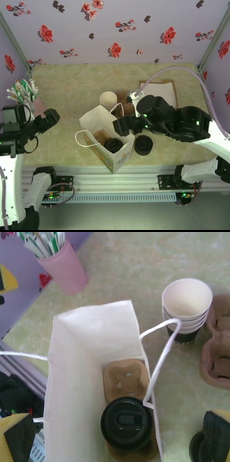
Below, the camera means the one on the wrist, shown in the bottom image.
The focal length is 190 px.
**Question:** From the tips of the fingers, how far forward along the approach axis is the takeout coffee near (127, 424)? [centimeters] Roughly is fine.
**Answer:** roughly 15 centimeters

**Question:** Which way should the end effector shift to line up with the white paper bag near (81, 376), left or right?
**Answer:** left

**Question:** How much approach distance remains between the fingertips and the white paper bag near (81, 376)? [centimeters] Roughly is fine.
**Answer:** roughly 20 centimeters

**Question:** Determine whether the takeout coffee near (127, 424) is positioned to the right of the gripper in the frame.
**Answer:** yes

